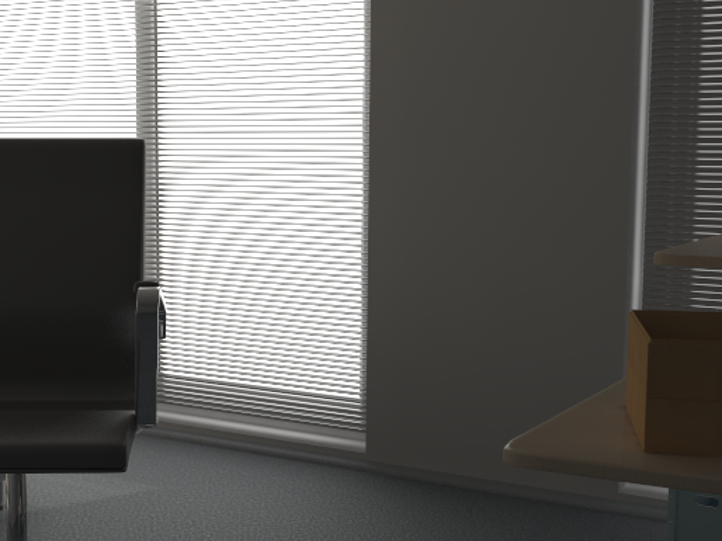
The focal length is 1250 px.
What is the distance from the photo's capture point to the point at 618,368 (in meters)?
3.56

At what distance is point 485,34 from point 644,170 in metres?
0.59

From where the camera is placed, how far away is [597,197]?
3546 mm

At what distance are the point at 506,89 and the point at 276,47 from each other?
0.93 metres

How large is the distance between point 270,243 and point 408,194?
26.1 inches

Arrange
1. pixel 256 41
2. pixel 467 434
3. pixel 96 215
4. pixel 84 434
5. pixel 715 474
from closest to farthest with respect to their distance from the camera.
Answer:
1. pixel 715 474
2. pixel 84 434
3. pixel 96 215
4. pixel 467 434
5. pixel 256 41

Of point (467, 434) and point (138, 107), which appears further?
point (138, 107)

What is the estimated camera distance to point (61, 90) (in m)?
4.66

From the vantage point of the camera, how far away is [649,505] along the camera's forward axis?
11.7 ft

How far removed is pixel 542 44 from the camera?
358 cm

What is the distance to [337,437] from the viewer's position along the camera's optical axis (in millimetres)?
4161

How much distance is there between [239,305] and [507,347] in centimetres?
108

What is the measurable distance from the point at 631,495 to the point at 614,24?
1303 mm

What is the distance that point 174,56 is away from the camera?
13.9 feet

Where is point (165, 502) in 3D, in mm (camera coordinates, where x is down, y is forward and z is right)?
(670, 3554, -565)

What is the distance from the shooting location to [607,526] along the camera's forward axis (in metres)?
3.45

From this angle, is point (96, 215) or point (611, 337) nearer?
point (96, 215)

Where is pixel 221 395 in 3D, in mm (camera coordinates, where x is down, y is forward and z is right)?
(446, 4407, -498)

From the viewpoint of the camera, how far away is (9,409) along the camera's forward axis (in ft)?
8.17

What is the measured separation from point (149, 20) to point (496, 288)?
164 cm

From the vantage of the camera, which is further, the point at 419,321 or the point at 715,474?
the point at 419,321

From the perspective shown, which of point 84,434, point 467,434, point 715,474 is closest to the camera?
point 715,474

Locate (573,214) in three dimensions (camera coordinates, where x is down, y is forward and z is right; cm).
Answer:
(-16, 358, 59)
